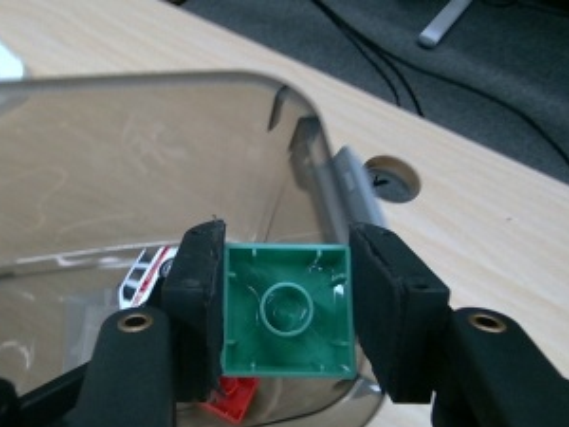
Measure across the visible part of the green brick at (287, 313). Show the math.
Physical span ~ 3.0 cm
Endpoints: (287, 245), (287, 374)
Span in the image = 374 - 245 = 129 px
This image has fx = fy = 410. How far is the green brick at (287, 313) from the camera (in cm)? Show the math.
Distance = focal length * physical span / span in the image = 410 * 3.0 / 129 = 9.5 cm
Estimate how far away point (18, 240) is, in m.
0.272
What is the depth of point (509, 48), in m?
1.553
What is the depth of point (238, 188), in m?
0.256
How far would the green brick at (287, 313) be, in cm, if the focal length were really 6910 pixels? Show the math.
Distance = focal length * physical span / span in the image = 6910 * 3.0 / 129 = 160.7 cm
